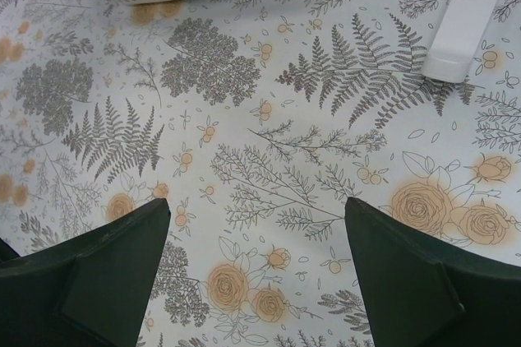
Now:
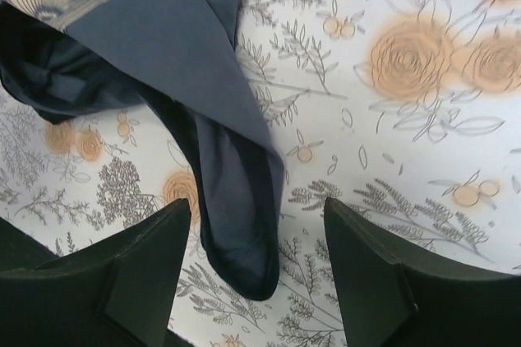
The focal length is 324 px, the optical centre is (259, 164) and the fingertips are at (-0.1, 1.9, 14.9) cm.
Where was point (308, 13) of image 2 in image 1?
[346, 161]
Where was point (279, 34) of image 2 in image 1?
[323, 172]
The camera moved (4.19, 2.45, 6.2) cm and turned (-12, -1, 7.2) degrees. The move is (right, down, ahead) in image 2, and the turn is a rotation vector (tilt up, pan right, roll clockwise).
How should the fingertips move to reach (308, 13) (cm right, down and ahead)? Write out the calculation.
In image 1: (346, 161)
Lens distortion: small
With the camera's turn undone = (346, 161) rotated by (12, 1, -7.2) degrees = (349, 80)
Parallax in y = 80 - 13 = 67 px
Pixels from centre = 80 - 164 = -84 px
Depth = (focal length × move down - pixels from centre × move ahead) / parallax = (324 × 2.45 - (-84) × 6.2) / 67 = (793.8 - (-520.8)) / 67 = 1314.6 / 67 = 19.6 cm
Right of the camera = (x - centre x) × depth / focal length = (308 - 259) × 19.6 / 324 = 3.0 cm
Down from the camera = (y - centre y) × depth / focal length = (13 - 164) × 19.6 / 324 = -9.1 cm
From the fingertips = (right, down, depth) - fingertips = (3.0, -9.1, 19.6) - (-0.1, 1.9, 14.9) = (3.1, -11.0, 4.7) cm
If I closed now, would that point be between the fingertips? no
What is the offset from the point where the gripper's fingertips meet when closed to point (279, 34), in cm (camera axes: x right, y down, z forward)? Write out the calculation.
In image 1: (323, 172)
Lens distortion: small
With the camera's turn undone = (323, 172) rotated by (12, 1, -7.2) degrees = (326, 95)
Parallax in y = 95 - 34 = 61 px
Pixels from centre = 95 - 164 = -69 px
Depth = (focal length × move down - pixels from centre × move ahead) / parallax = (324 × 2.45 - (-69) × 6.2) / 61 = (793.8 - (-427.8)) / 61 = 1221.6 / 61 = 20.0 cm
Right of the camera = (x - centre x) × depth / focal length = (279 - 259) × 20.0 / 324 = 1.2 cm
Down from the camera = (y - centre y) × depth / focal length = (34 - 164) × 20.0 / 324 = -8.0 cm
From the fingertips = (right, down, depth) - fingertips = (1.2, -8.0, 20.0) - (-0.1, 1.9, 14.9) = (1.3, -9.9, 5.1) cm
If I closed now, would that point be between the fingertips? no
